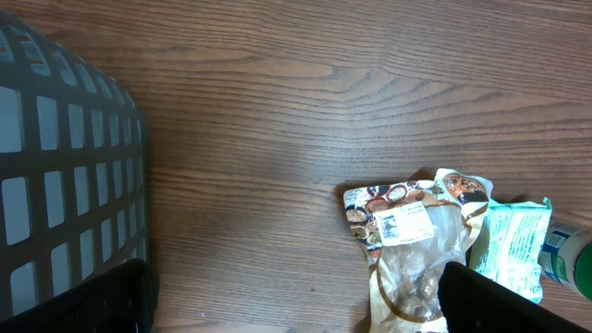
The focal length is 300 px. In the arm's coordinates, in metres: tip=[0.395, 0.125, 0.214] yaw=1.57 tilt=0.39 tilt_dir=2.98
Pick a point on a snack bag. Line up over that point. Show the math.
Snack bag: at (416, 218)
Spot straight below the gripper: (282, 185)
Gap right in the picture ≈ 0.128 m
Gap up in the picture ≈ -0.027 m
Picture right, in the arm's axes = (cos(yaw), sin(yaw)) = (cos(1.57), sin(1.57)) = (0.001, 1.000)
Picture up, in the arm's axes = (-sin(yaw), cos(yaw)) = (-1.000, 0.001)
Move = gap right × picture right + gap up × picture up = 0.128 × (0.001, 1.000) + (-0.027) × (-1.000, 0.001) = (0.027, 0.128) m
Goal = tip + move = (0.395, 0.125) + (0.027, 0.128) = (0.422, 0.253) m
Distance to move = √(0.027² + 0.128²) = 0.131 m
Lined up before the move (within 0.02 m)? 0.131 ≥ 0.02, so no
